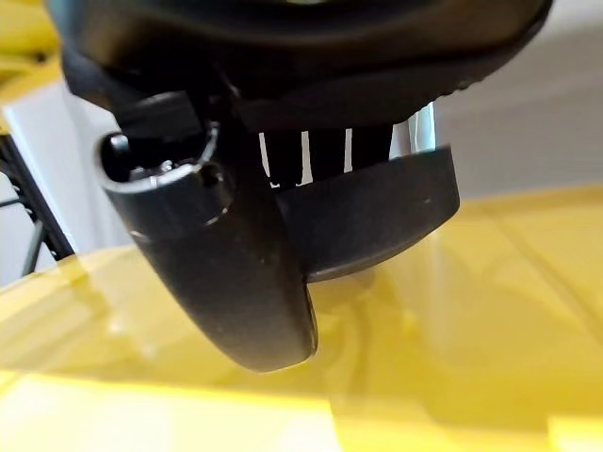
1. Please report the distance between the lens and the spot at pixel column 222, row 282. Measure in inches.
about 2.7 in
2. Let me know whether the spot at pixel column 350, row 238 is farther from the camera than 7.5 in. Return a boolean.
false
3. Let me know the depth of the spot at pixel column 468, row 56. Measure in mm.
about 56 mm
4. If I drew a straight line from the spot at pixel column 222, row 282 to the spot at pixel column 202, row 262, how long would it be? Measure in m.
about 0.007 m
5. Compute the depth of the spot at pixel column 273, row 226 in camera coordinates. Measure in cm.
about 7.4 cm
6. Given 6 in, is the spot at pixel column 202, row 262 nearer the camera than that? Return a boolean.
true
